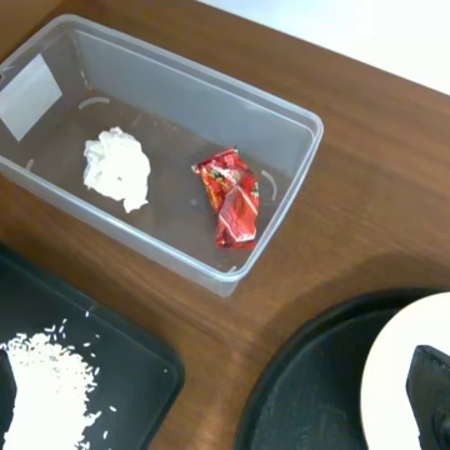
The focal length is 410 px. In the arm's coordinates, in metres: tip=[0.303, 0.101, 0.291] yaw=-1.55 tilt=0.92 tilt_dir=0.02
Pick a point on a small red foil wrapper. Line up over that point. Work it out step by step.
Small red foil wrapper: at (223, 170)
Where the gripper would land: (214, 411)
Gap right in the image ≈ 0.007 m
Gap up in the image ≈ 0.233 m
Image right, in the arm's axes = (cos(yaw), sin(yaw)) = (cos(-1.55), sin(-1.55)) = (0.021, -1.000)
Image up, in the arm's axes = (-sin(yaw), cos(yaw)) = (1.000, 0.021)
Move = gap right · image right + gap up · image up = 0.007 · (0.021, -1.000) + 0.233 · (1.000, 0.021) = (0.233, -0.002) m
Goal = tip + move = (0.303, 0.101) + (0.233, -0.002) = (0.536, 0.099) m
Length of the move = √(0.233² + (-0.002)²) = 0.233 m
Lined up before the move (within 0.02 m)? 0.233 ≥ 0.02, so no
